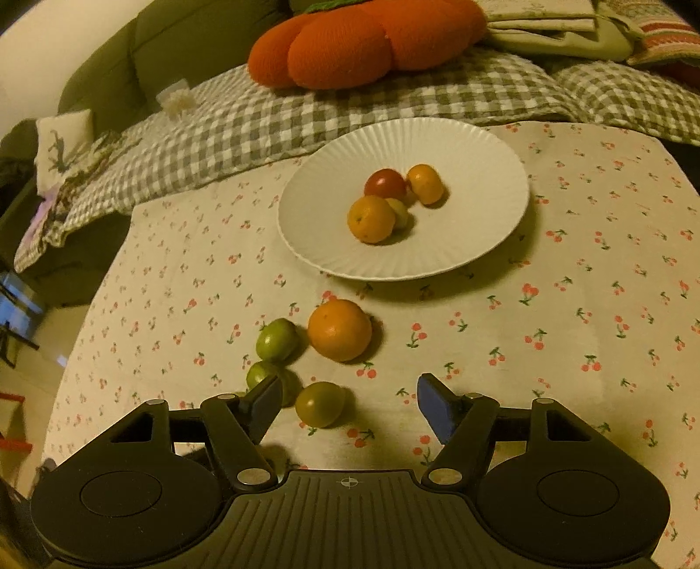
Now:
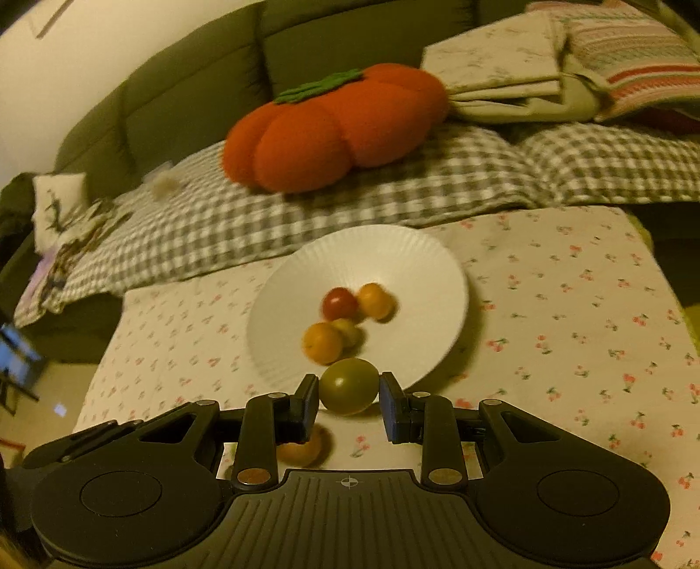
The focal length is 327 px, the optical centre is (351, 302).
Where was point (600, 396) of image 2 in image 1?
[660, 297]
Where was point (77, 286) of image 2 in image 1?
[80, 213]
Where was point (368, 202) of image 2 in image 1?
[407, 102]
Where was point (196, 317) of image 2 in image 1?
[213, 218]
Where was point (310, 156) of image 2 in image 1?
[350, 52]
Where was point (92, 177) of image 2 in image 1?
[97, 114]
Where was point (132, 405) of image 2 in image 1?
[136, 317]
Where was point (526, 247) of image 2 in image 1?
[571, 155]
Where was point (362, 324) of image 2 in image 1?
[410, 209]
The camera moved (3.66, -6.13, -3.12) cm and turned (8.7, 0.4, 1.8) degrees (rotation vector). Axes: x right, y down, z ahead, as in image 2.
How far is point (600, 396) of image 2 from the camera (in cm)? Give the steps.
Same point in image 1: (660, 297)
Lens distortion: too large to triangulate
Depth ≈ 19.6 cm
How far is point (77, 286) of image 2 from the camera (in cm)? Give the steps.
Same point in image 1: (80, 213)
Lens distortion: too large to triangulate
Depth ≈ 57.8 cm
